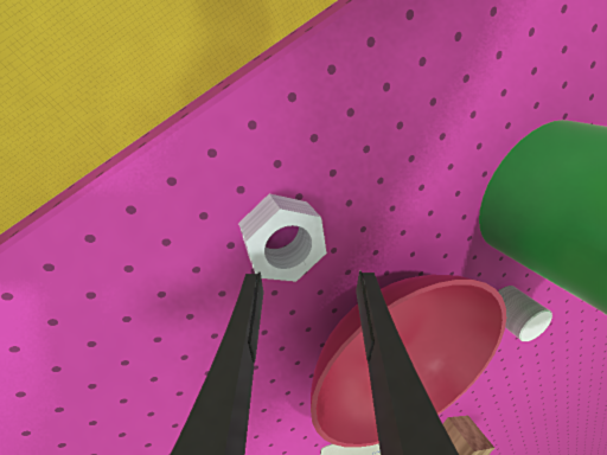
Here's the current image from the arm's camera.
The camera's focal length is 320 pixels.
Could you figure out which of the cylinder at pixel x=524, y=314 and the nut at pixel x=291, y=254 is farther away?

the cylinder

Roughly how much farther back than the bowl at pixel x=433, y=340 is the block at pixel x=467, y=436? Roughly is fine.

0.07 m

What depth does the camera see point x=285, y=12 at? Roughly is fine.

0.88 m

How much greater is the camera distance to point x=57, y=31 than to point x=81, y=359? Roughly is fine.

0.60 m

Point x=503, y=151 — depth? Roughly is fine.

0.17 m

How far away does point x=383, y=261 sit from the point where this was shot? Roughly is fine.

0.18 m

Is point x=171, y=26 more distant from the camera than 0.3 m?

yes

